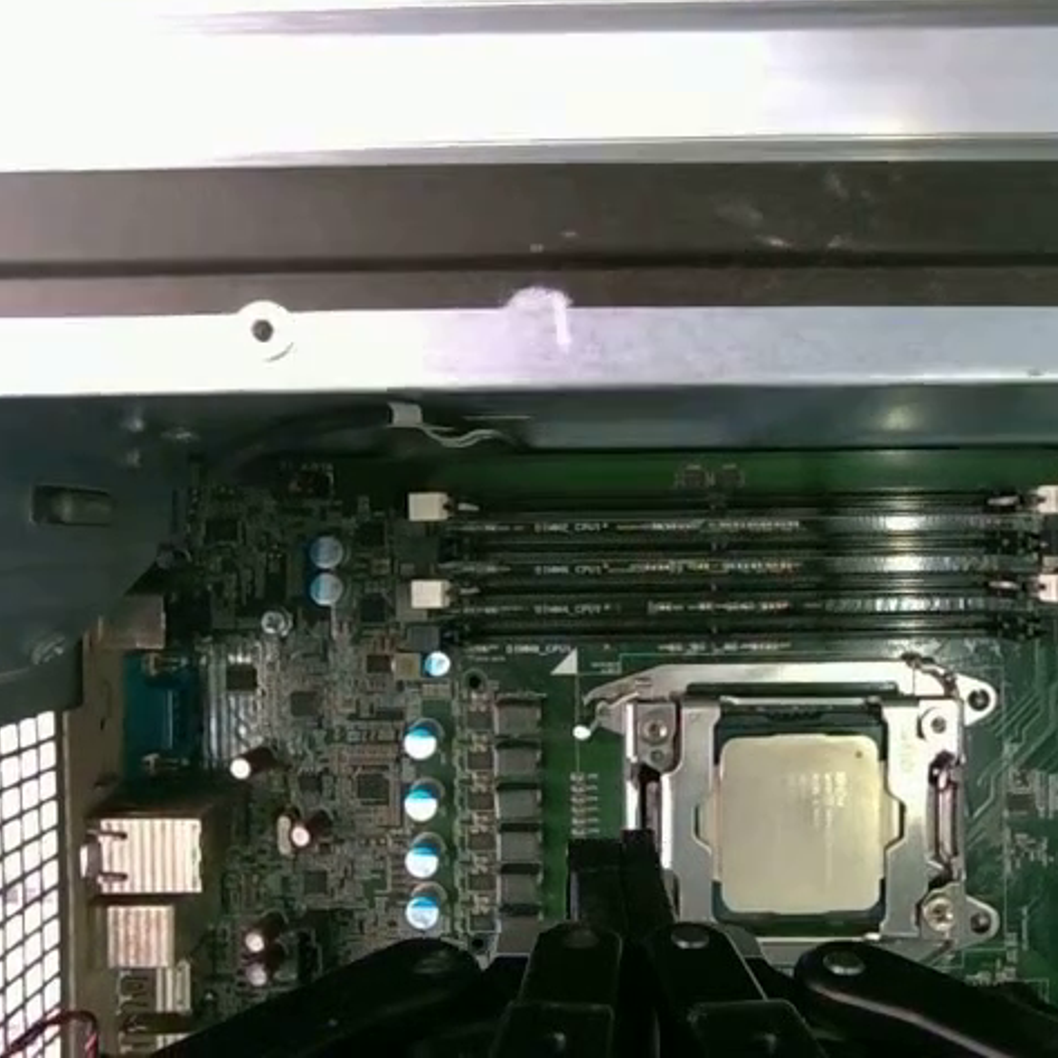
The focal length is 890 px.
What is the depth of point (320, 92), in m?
0.24
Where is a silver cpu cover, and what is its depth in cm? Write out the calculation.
Location: (797, 788)
Opposite edges: (627, 816), (963, 808)
Span in pixels = √((963 - 627)² + (816 - 808)²) = 336 px
Actual span ≈ 8.2 cm
Distance from the camera = focal length · actual span / span in pixels = 890 · 8.2 / 336 = 21.7 cm
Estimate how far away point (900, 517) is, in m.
0.22
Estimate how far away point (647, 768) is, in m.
0.22
